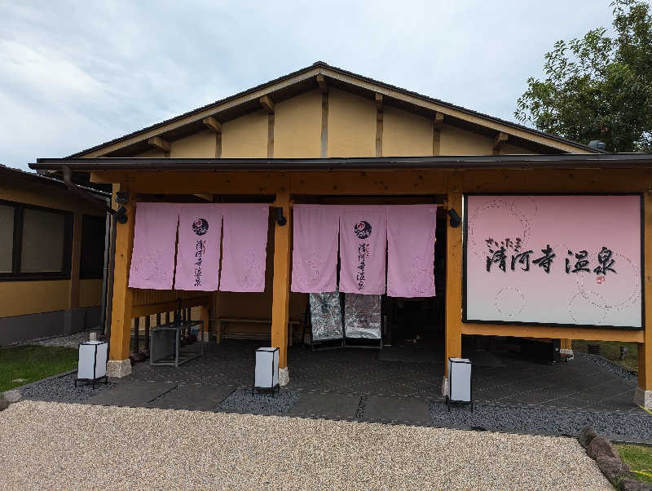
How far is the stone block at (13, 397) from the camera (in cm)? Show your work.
Endpoints: (1, 394), (22, 394)
Physical size ≈ 31.3 cm
Size in the image = 22 − 1 = 21 px
Focal length ≈ 380 px
Distance = focal length × physical size / size in the image = 380 × 31.3 / 21 = 566.4 cm
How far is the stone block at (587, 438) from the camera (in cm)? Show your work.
Endpoints: (592, 428), (579, 443)
Physical size ≈ 24.2 cm
Size in the image = √((592 − 579)² + (443 − 428)²) = 20 px
Distance = focal length × physical size / size in the image = 380 × 24.2 / 20 = 459.8 cm
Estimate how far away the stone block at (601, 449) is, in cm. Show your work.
Endpoints: (586, 451), (617, 451)
Physical size ≈ 35.3 cm
Size in the image = 617 − 586 = 31 px
Distance = focal length × physical size / size in the image = 380 × 35.3 / 31 = 432.7 cm
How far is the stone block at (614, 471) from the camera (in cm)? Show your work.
Endpoints: (600, 456), (617, 482)
Physical size ≈ 30.8 cm
Size in the image = √((617 − 600)² + (482 − 456)²) = 31 px
Distance = focal length × physical size / size in the image = 380 × 30.8 / 31 = 377.5 cm
